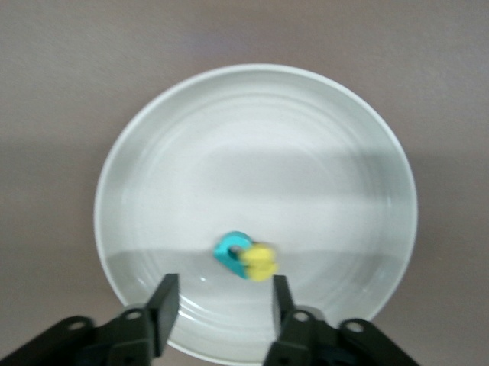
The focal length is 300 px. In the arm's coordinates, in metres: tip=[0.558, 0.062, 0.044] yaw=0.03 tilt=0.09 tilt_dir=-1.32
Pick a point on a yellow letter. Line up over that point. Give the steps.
Yellow letter: at (261, 262)
Spot straight below the gripper: (228, 260)
Error right in the picture ~ 0.022 m
Error up in the picture ~ -0.001 m
Picture right, in the arm's axes = (cos(yaw), sin(yaw)) = (cos(0.03), sin(0.03)) = (1.000, 0.030)
Picture up, in the arm's axes = (-sin(yaw), cos(yaw)) = (-0.030, 1.000)
Move = error right * picture right + error up * picture up = 0.022 * (1.000, 0.030) + (-0.001) * (-0.030, 1.000) = (0.022, 0.000) m
New position = tip + move = (0.558, 0.062) + (0.022, 0.000) = (0.580, 0.062) m
Distance to move = sqrt(0.022**2 + 0.000**2) = 0.022 m
Lined up to begin with (within 0.02 m)? 0.022 >= 0.02, so no
